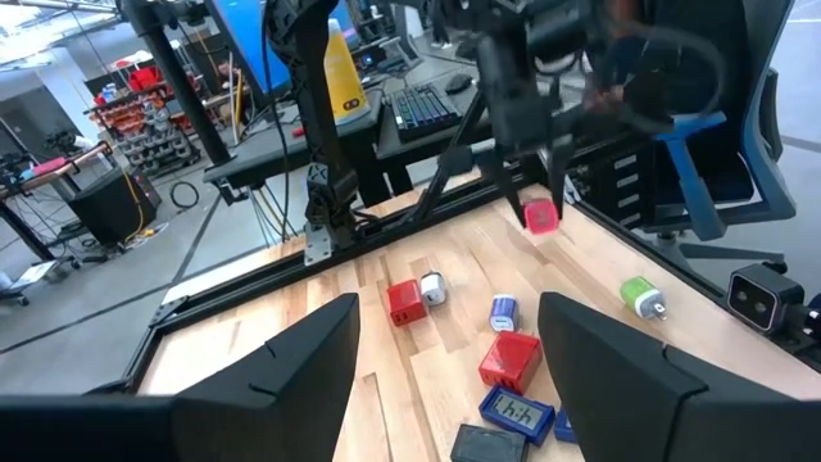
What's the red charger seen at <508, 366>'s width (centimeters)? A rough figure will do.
5 centimeters

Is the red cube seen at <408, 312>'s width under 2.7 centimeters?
nope

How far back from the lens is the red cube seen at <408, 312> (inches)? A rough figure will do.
21 inches

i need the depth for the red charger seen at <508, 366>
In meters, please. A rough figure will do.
0.41 meters

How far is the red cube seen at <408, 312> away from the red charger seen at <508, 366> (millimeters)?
171 millimeters

